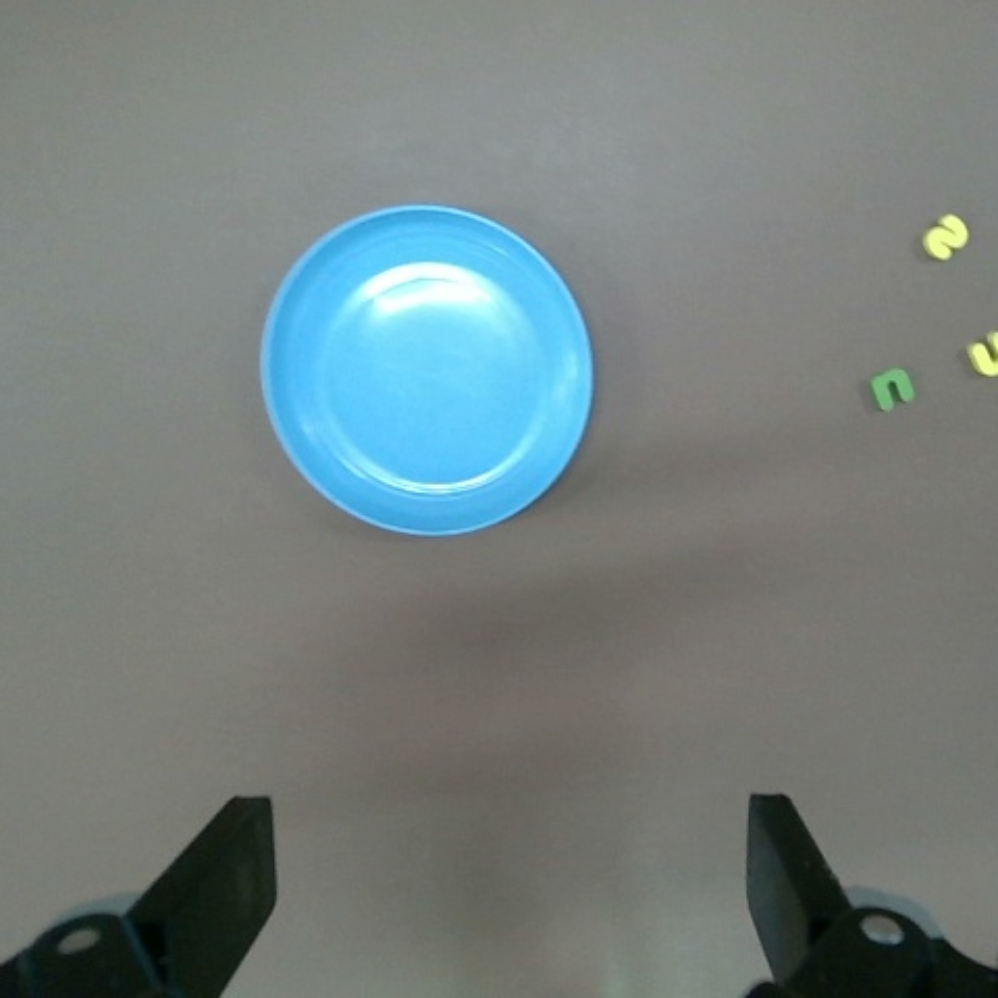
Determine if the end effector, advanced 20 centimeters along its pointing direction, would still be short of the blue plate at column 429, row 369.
Yes
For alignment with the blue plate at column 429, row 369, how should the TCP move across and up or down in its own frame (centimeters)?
Left: 7.4 centimeters, up: 11.8 centimeters
